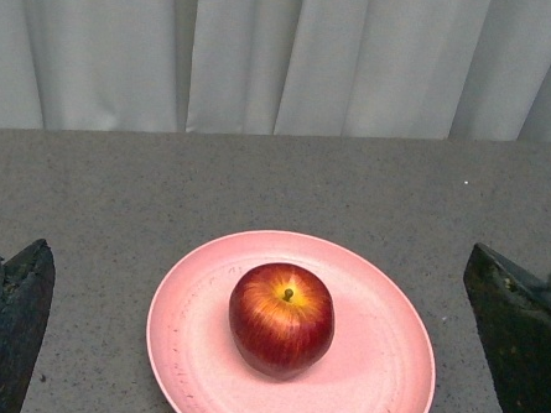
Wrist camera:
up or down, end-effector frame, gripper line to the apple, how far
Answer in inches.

down 7.9

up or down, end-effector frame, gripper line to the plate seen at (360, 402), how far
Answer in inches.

down 10.6

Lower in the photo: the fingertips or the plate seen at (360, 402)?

the plate seen at (360, 402)

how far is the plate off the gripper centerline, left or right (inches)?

right 4.1

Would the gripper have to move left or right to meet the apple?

right

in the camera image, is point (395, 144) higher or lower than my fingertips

higher

